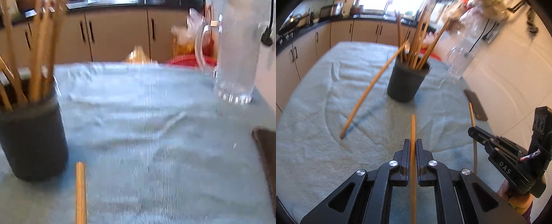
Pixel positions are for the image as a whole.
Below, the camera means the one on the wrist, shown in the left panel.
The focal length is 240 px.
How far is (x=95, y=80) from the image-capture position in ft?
1.585

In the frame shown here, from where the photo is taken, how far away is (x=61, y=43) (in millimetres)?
1446

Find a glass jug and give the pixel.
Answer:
(237, 63)

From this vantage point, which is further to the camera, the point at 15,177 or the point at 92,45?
the point at 92,45

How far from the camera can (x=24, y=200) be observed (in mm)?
220

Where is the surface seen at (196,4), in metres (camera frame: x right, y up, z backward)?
(0.384, 0.674, -1.332)

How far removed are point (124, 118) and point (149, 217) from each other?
0.176m

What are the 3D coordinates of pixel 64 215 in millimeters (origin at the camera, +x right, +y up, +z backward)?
(-70, -101, -208)

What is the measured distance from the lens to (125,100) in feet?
1.330

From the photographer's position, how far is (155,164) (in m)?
0.276

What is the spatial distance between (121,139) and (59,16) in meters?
0.173

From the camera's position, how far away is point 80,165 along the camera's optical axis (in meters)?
0.146

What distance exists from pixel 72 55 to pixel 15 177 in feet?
4.415

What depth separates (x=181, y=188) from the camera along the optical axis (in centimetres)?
24.6

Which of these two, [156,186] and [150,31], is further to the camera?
[150,31]

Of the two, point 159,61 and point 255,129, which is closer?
point 255,129

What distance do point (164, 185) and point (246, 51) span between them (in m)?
0.287

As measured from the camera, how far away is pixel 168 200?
231 mm
